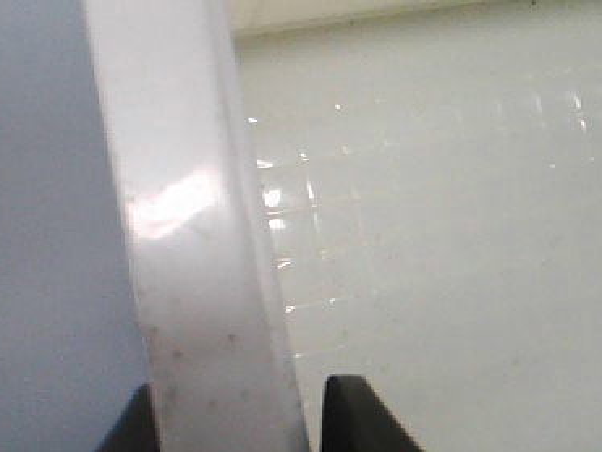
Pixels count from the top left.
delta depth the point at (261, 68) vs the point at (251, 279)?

About 22.6 cm

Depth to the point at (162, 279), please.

About 9.0 cm

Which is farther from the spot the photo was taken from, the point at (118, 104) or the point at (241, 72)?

The point at (241, 72)

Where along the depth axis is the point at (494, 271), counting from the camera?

About 32.3 cm

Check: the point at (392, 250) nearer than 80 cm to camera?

Yep

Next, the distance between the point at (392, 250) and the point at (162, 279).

About 23.3 cm

